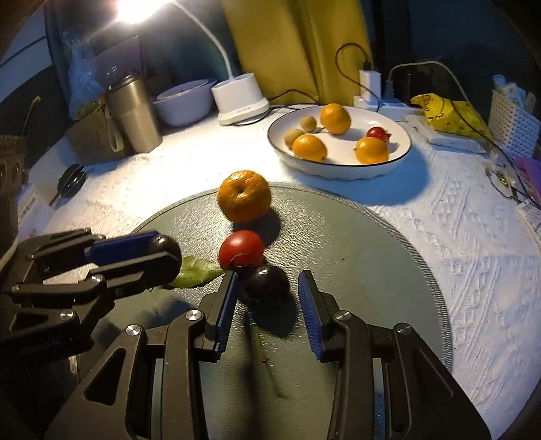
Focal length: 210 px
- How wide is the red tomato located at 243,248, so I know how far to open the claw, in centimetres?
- Close to 3.1 centimetres.
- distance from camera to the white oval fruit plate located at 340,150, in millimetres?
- Somewhere near 229 millimetres.
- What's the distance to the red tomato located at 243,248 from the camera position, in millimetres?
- It's about 133 millimetres away.
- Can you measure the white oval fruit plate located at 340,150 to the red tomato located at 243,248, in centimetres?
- Somewhere around 17.5 centimetres.
